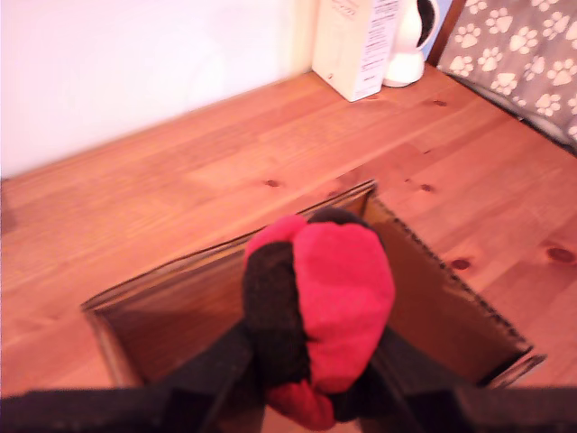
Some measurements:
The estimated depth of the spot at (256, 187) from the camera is 43.4cm.
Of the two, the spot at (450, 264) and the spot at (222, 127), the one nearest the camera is the spot at (450, 264).
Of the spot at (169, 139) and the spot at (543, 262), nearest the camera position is the spot at (543, 262).
